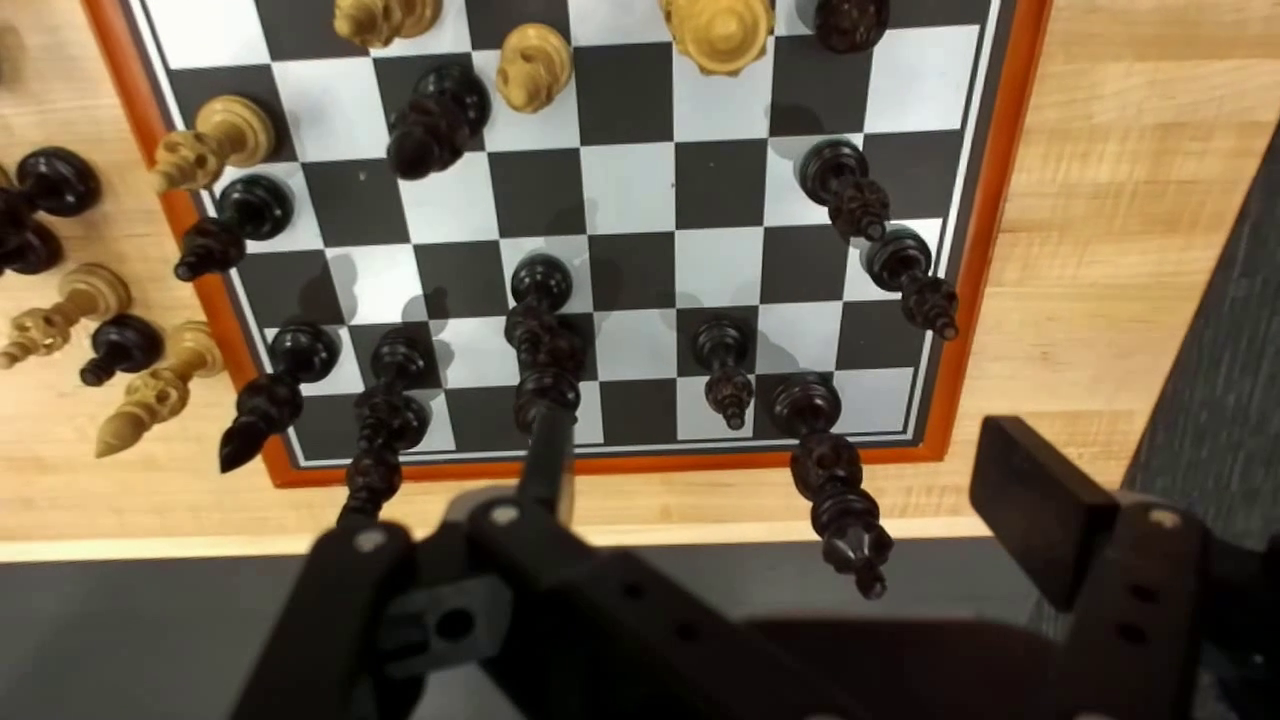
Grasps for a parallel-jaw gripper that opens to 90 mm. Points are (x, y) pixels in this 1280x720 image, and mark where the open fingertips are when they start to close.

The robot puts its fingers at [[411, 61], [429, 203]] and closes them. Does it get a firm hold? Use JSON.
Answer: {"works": true}

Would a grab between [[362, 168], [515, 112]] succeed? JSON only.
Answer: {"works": true}

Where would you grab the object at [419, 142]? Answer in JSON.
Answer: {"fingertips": [[367, 158], [501, 101]]}

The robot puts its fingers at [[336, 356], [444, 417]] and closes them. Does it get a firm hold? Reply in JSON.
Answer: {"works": true}

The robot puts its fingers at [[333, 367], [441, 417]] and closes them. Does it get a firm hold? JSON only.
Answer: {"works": true}

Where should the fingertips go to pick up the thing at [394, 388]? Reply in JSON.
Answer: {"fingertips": [[327, 361], [446, 421]]}

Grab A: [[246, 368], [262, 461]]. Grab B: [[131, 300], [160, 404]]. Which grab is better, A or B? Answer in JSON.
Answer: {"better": "A", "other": "misses"}

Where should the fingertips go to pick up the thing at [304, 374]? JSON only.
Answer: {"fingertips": [[216, 393], [301, 443]]}

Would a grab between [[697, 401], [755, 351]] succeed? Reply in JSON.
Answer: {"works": true}

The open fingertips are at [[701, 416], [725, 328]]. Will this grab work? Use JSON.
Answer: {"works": true}

